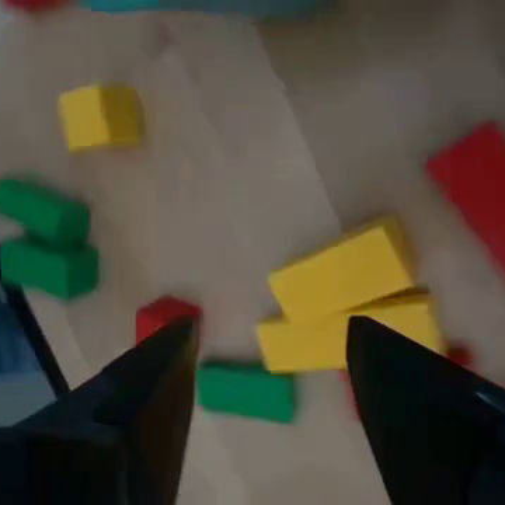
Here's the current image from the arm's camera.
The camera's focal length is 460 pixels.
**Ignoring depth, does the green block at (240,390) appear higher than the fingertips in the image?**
No.

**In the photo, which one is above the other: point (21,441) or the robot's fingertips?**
In the photo, the robot's fingertips are above point (21,441).

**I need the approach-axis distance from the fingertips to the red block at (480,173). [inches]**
The red block at (480,173): 3.5 inches.

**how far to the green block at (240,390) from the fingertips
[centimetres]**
16.4 centimetres away.

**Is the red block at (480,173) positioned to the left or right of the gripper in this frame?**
Going by the photo, right.

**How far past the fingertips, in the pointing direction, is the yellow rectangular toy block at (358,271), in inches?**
About 3.5 inches.

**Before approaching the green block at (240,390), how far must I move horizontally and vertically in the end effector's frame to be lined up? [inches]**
The sideways and vertical offset from the gripper's axis to the green block at (240,390) is 0.2 inches to the left and 4.3 inches down.

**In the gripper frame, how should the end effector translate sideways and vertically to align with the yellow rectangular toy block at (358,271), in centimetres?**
The gripper should go 4.6 centimetres to the right and 2.2 centimetres down.

